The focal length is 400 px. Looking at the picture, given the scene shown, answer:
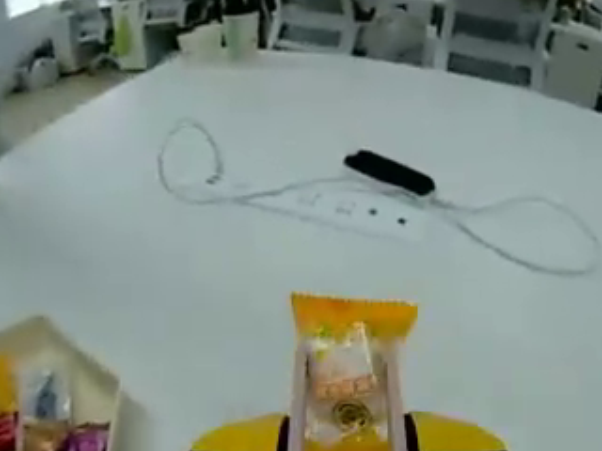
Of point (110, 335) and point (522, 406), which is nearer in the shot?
point (522, 406)

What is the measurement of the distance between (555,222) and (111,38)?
4358 mm

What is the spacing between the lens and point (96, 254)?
37.9 centimetres

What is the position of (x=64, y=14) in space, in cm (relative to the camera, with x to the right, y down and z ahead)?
(-268.9, -230.7, 338.0)

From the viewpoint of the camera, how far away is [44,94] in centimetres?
338.0

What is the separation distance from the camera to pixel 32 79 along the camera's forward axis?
3462 mm

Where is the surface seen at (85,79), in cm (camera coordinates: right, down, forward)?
(-231.8, -152.2, 357.3)

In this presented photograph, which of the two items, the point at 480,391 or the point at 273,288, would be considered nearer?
the point at 480,391

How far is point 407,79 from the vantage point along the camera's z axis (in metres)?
0.765

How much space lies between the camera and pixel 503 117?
623 mm

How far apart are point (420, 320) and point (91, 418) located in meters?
0.267

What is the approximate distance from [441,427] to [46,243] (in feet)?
1.498

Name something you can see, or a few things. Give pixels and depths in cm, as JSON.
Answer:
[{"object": "orange snack packet", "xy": [347, 386], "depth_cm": 12.2}]

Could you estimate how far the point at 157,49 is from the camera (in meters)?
3.390

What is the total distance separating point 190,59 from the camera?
88.6 centimetres

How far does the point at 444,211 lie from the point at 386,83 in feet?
1.391

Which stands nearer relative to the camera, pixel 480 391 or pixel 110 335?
pixel 480 391

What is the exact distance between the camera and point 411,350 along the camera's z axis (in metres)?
0.283
